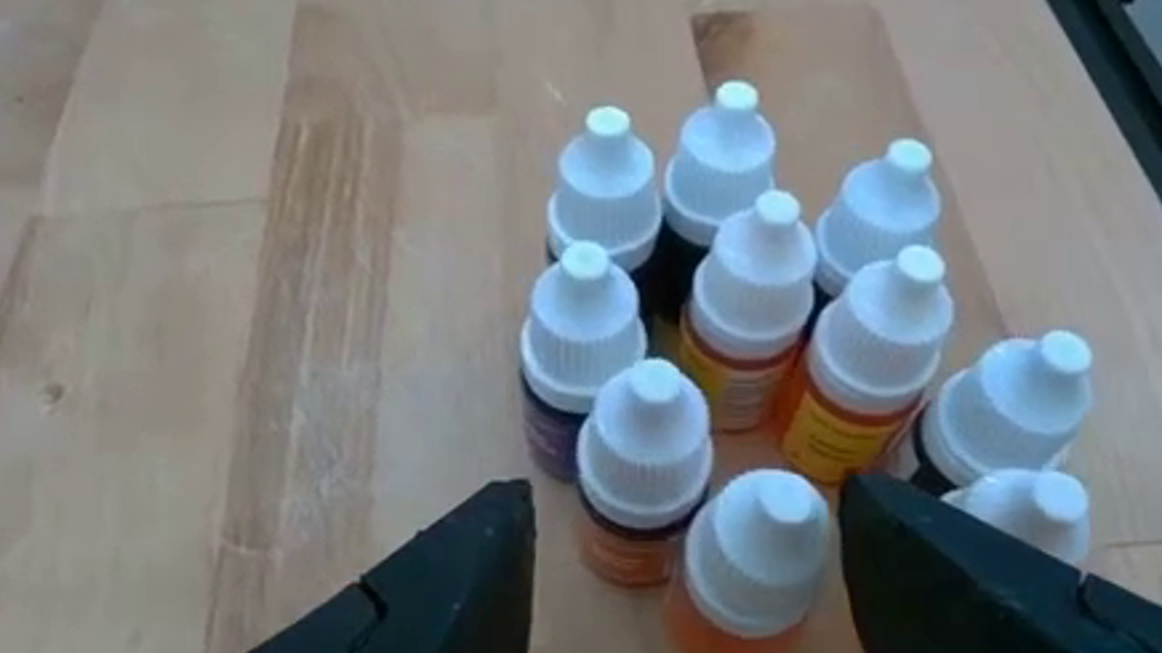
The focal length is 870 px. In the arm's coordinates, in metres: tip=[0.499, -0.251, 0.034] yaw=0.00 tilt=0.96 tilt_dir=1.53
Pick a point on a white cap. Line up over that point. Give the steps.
White cap: at (758, 550)
Spot straight below the gripper: (681, 495)
Offset right in the picture ≈ 0.007 m
Offset up in the picture ≈ -0.011 m
Picture right, in the arm's axes = (cos(yaw), sin(yaw)) = (cos(0.00), sin(0.00)) = (1.000, 0.000)
Picture up, in the arm's axes = (-sin(yaw), cos(yaw)) = (0.000, 1.000)
Move = offset right × picture right + offset up × picture up = 0.007 × (1.000, 0.000) + (-0.011) × (0.000, 1.000) = (0.007, -0.011) m
Goal = tip + move = (0.499, -0.251) + (0.007, -0.011) = (0.506, -0.262) m
Length of the move = √(0.007² + (-0.011)²) = 0.013 m
Lined up already (within 0.02 m)? 0.013 < 0.02, so yes
